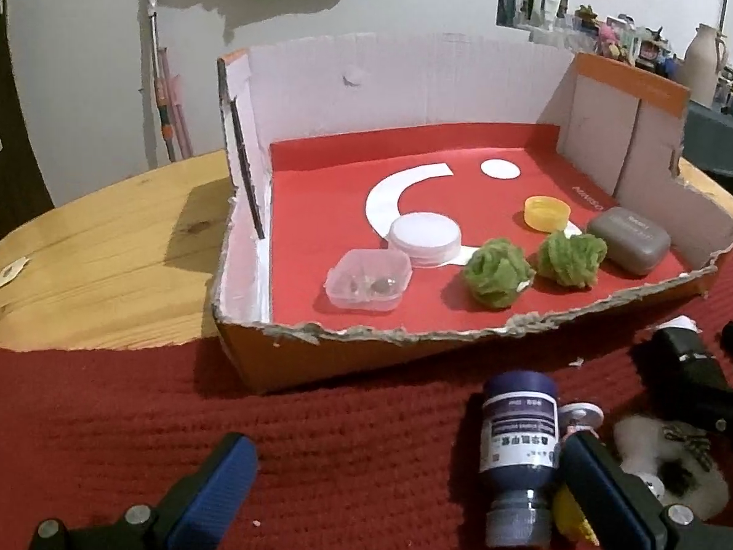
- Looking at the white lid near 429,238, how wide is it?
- A grasp on the white lid near 429,238 requires a jaw opening of about 40 millimetres.
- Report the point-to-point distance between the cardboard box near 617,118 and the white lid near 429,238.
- The distance of the cardboard box near 617,118 from the white lid near 429,238 is about 208 millimetres.
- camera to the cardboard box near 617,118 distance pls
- The depth of the cardboard box near 617,118 is 243 millimetres.
